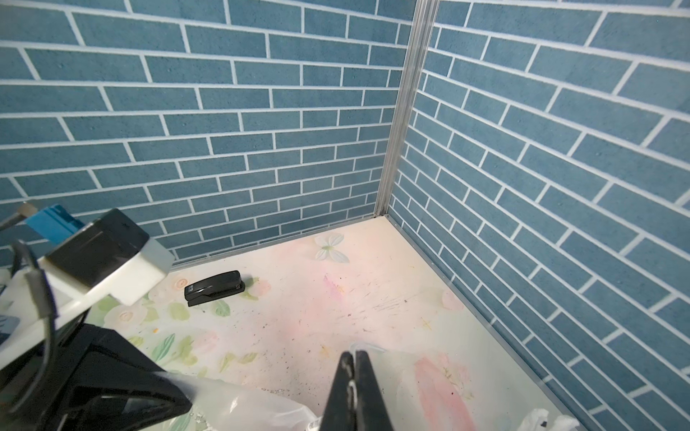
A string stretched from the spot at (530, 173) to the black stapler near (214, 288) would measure 24.3 inches.
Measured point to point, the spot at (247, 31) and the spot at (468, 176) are 19.2 inches apart.
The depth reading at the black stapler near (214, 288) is 19.0 inches.
